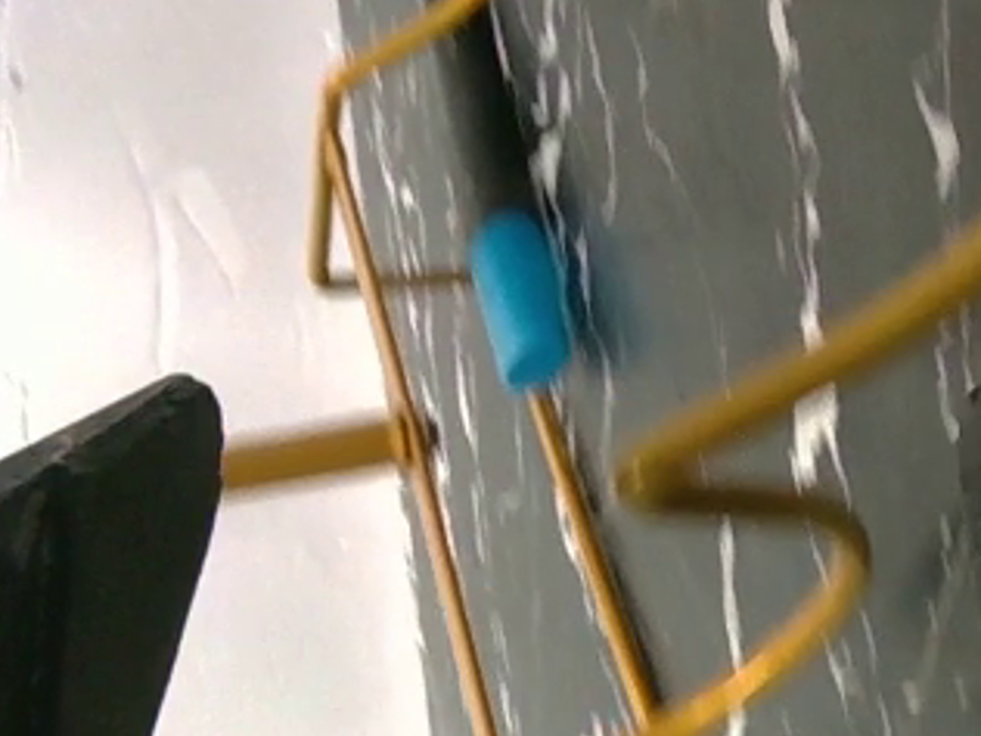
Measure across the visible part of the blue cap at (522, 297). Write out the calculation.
Actual size ≈ 4.0 cm
Opposite edges: (498, 212), (547, 382)
Size in the image = sqrt((547 - 498)^2 + (382 - 212)^2) = 177 px
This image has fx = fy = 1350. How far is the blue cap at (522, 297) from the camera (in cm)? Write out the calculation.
Distance from the camera = focal length * actual size / size in the image = 1350 * 4.0 / 177 = 30.5 cm
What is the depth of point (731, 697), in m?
0.232
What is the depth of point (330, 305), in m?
0.578
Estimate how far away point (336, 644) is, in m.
0.608
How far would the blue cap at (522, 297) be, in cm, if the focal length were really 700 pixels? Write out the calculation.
Distance from the camera = focal length * actual size / size in the image = 700 * 4.0 / 177 = 15.8 cm
